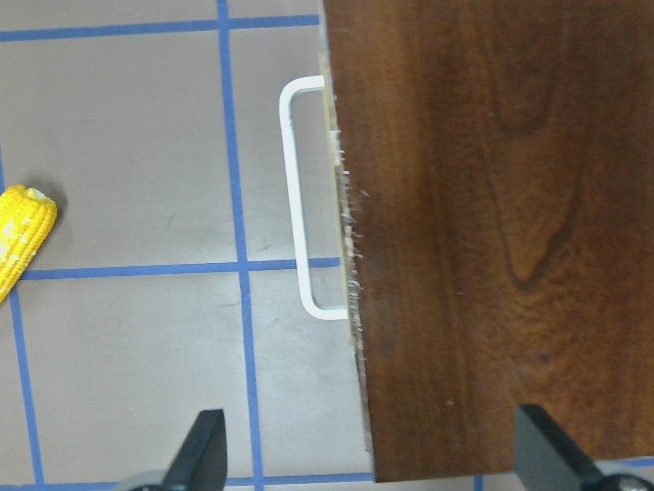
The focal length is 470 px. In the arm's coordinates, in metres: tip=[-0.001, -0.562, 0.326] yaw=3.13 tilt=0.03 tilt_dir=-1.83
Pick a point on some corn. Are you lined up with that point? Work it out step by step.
Corn: at (28, 214)
Going straight down, the gripper lands at: (350, 327)
Error right in the picture ≈ -0.297 m
Error up in the picture ≈ 0.072 m
Picture right, in the arm's axes = (cos(yaw), sin(yaw)) = (cos(3.13), sin(3.13)) = (-1.000, 0.012)
Picture up, in the arm's axes = (-sin(yaw), cos(yaw)) = (-0.012, -1.000)
Move = error right * picture right + error up * picture up = -0.297 * (-1.000, 0.012) + 0.072 * (-0.012, -1.000) = (0.296, -0.076) m
Target = tip + move = (-0.001, -0.562) + (0.296, -0.076) = (0.295, -0.638) m
Length of the move = sqrt(0.296^2 + (-0.076)^2) = 0.306 m
Lined up (within 0.02 m)? 0.306 >= 0.02, so no
